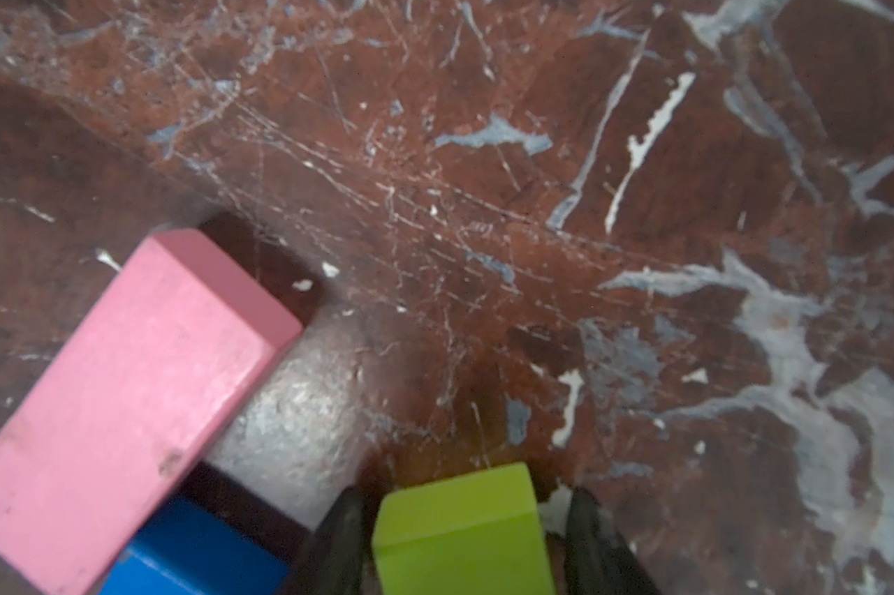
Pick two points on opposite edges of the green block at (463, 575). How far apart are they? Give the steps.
Physical size ≈ 2.9 cm
Opposite edges: (383, 593), (547, 557)
Size in the image = √((547 − 383)² + (593 − 557)²) = 168 px
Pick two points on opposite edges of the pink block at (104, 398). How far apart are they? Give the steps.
Physical size ≈ 2.9 cm
Opposite edges: (55, 358), (189, 467)
Size in the image = √((189 − 55)² + (467 − 358)²) = 173 px
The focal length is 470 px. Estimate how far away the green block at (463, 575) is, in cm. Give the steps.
Depth = focal length × physical size / size in the image = 470 × 2.9 / 168 = 8.1 cm
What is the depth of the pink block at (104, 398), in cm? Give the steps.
Depth = focal length × physical size / size in the image = 470 × 2.9 / 173 = 7.9 cm
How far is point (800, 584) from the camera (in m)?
0.10
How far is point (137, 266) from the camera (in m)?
0.08
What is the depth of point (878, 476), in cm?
9.5
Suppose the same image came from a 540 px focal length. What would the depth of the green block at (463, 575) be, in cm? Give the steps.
Depth = focal length × physical size / size in the image = 540 × 2.9 / 168 = 9.3 cm
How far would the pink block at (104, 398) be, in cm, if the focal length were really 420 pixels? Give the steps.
Depth = focal length × physical size / size in the image = 420 × 2.9 / 173 = 7.0 cm
